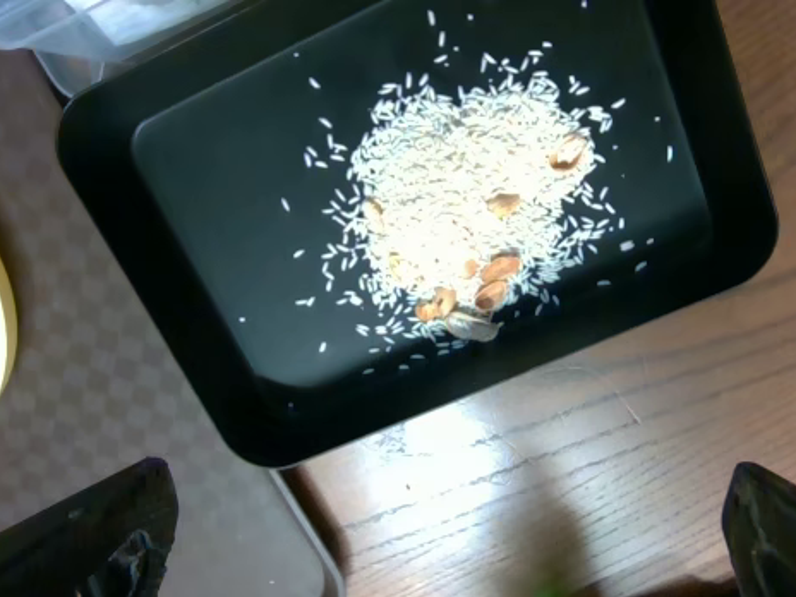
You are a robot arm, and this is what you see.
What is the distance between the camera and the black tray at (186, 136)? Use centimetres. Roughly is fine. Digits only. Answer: 27
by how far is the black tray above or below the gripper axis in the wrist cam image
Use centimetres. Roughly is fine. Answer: up by 4
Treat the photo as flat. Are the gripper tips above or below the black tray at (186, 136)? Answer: below
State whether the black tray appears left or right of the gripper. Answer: left
